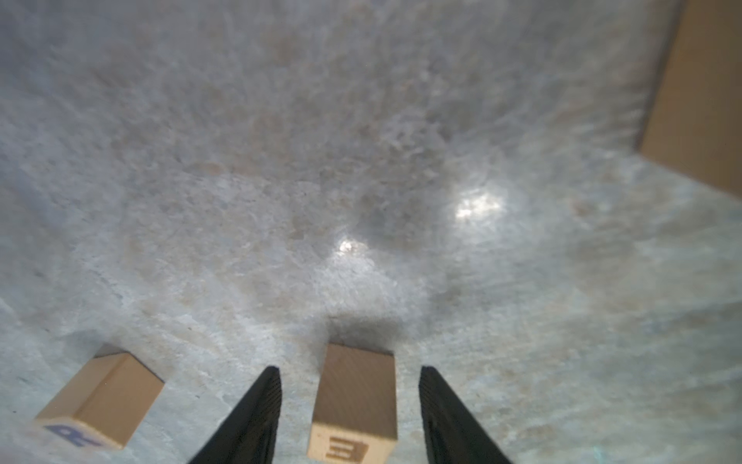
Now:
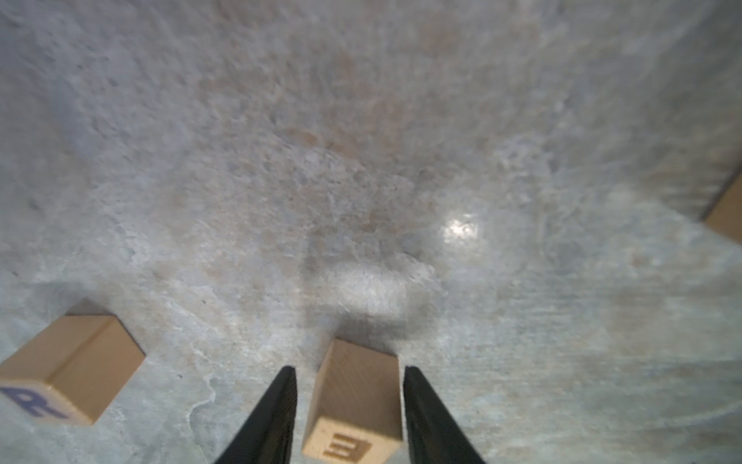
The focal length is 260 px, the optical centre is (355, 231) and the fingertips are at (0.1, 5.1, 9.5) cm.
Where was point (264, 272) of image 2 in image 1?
[226, 293]
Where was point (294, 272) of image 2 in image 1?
[251, 288]
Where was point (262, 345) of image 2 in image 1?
[252, 359]
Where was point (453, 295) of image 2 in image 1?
[403, 283]
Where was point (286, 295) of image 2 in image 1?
[253, 311]
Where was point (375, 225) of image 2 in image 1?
[301, 231]
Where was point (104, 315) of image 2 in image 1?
[120, 353]
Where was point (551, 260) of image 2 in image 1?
[486, 229]
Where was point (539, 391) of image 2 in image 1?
[533, 365]
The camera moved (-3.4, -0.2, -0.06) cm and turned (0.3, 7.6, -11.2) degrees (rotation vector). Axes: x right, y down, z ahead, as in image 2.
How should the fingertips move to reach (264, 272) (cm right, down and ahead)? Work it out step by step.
In image 1: (226, 293)
Lens distortion: small
Corrected for the turn = (226, 293) rotated by (-0.3, -7.6, 11.2) degrees = (169, 268)
Parallax in x = 169 - 264 = -95 px
Pixels from centre = 169 - 355 = -186 px
Depth = (focal length · move right - pixels from centre · move ahead) / parallax = (260 · (-3.4) - (-186) · (-0.06)) / (-95) = (-884 - 11.16) / (-95) = -895.16 / (-95) = 9.4 cm
Right of the camera = (x - centre x) · depth / focal length = (264 - 355) · 9.4 / 260 = -3.3 cm
Down from the camera = (y - centre y) · depth / focal length = (272 - 231) · 9.4 / 260 = 1.5 cm
Offset = (right, down, depth) - fingertips = (-3.3, 1.5, 9.4) - (0.1, 5.1, 9.5) = (-3.4, -3.6, -0.1) cm
Between the fingers? no
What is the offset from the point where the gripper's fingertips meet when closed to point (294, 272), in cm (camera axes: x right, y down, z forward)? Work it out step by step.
In image 1: (251, 288)
Lens distortion: small
Corrected for the turn = (251, 288) rotated by (-0.3, -7.6, 11.2) degrees = (198, 267)
Parallax in x = 198 - 294 = -96 px
Pixels from centre = 198 - 355 = -157 px
Depth = (focal length · move right - pixels from centre · move ahead) / parallax = (260 · (-3.4) - (-157) · (-0.06)) / (-96) = (-884 - 9.42) / (-96) = -893.42 / (-96) = 9.3 cm
Right of the camera ≈ -2.2 cm
Down from the camera ≈ 1.3 cm
Offset = (right, down, depth) - fingertips = (-2.2, 1.3, 9.3) - (0.1, 5.1, 9.5) = (-2.3, -3.8, -0.2) cm
Between the fingers? no
